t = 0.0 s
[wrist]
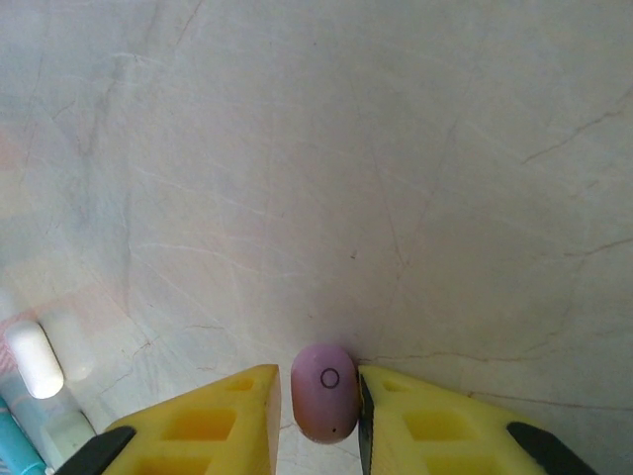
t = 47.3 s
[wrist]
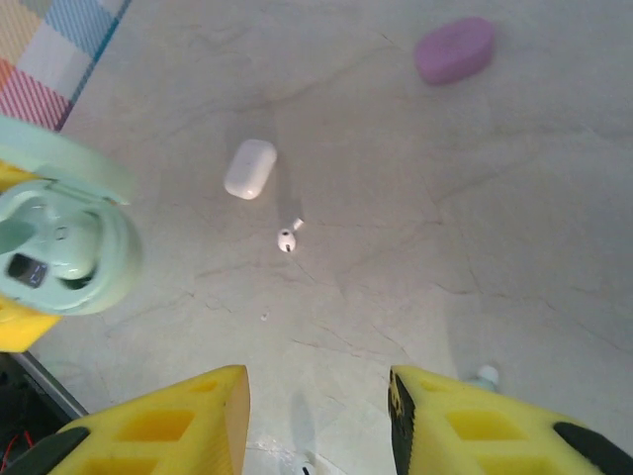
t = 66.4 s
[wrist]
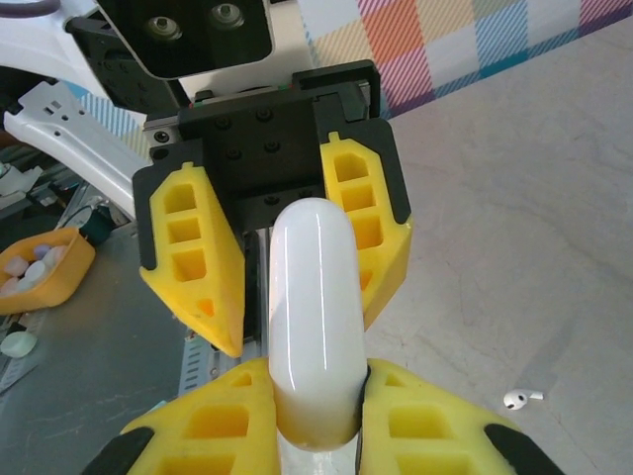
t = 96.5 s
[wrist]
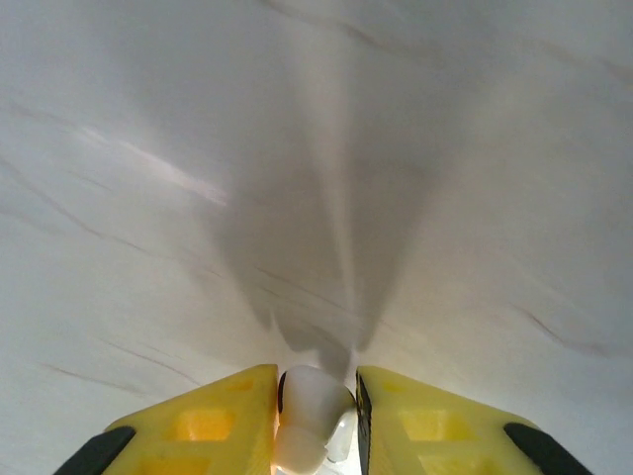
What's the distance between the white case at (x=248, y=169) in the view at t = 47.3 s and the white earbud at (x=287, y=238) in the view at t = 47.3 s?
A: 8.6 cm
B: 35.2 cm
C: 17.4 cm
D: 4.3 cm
A

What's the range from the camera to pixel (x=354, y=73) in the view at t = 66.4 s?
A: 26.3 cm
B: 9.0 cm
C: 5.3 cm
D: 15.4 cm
D

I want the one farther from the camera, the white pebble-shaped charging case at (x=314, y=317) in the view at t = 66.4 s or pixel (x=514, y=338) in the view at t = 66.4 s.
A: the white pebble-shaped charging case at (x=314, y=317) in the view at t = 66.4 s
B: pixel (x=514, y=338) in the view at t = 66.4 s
B

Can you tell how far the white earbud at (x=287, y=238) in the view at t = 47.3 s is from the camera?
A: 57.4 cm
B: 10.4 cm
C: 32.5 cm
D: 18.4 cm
C

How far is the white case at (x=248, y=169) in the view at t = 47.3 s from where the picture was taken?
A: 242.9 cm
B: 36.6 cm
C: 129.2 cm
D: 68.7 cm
B

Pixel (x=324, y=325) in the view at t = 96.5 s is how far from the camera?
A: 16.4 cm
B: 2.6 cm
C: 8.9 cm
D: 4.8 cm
C

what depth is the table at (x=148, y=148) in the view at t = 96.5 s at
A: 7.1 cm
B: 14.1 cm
A

